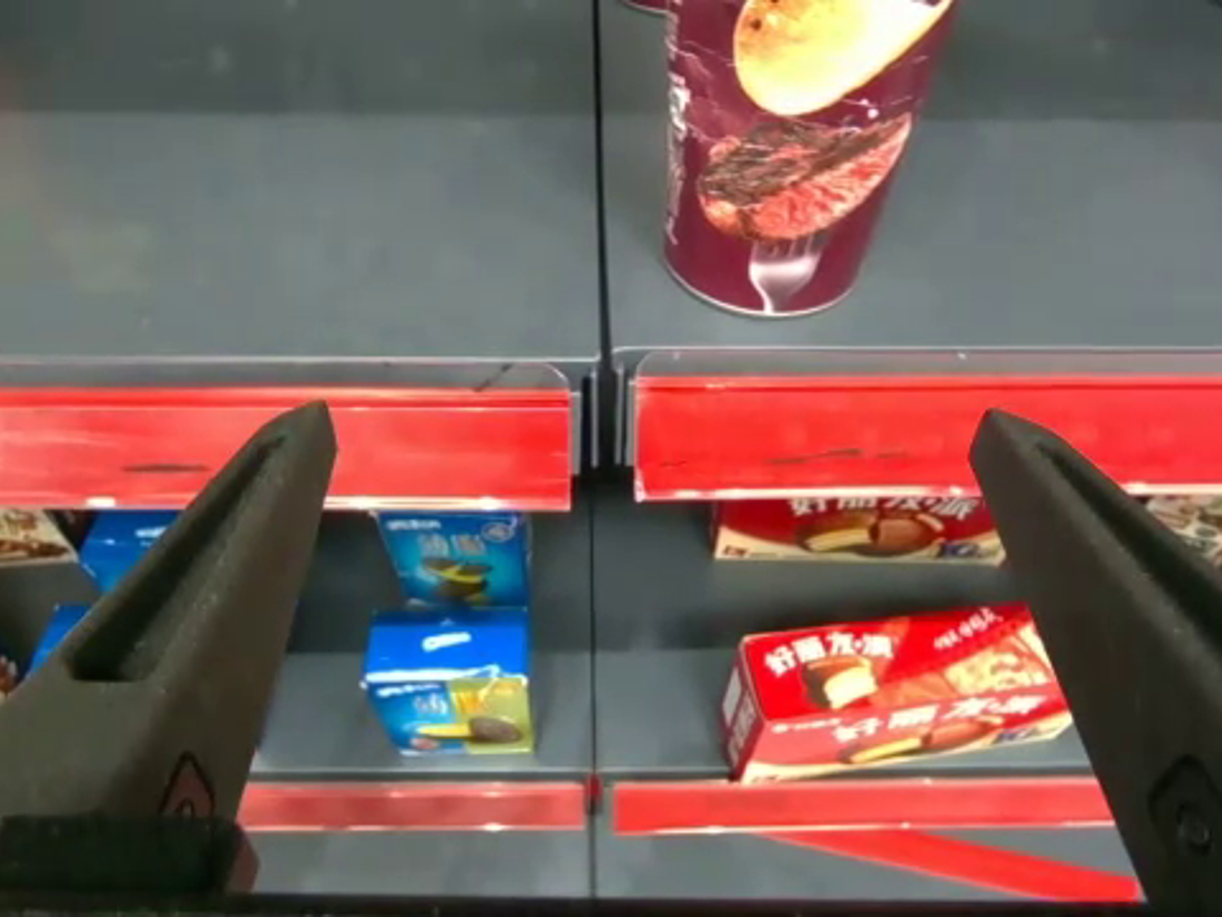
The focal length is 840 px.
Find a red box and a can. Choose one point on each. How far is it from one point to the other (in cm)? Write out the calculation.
Red box: pixel (899, 689), depth ~ 48.1 cm
Can: pixel (798, 72), depth ~ 19.8 cm
Difference in the image plane ~ 25.9 cm
Depth difference = 48.1 - 19.8 = 28.3 cm
Distance = sqrt(difference in the image plane**2 + depth difference**2) = sqrt(25.9**2 + 28.3**2) = 38.4 cm
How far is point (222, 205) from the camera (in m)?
0.294
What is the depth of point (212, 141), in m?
0.319
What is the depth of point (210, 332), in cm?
25.5
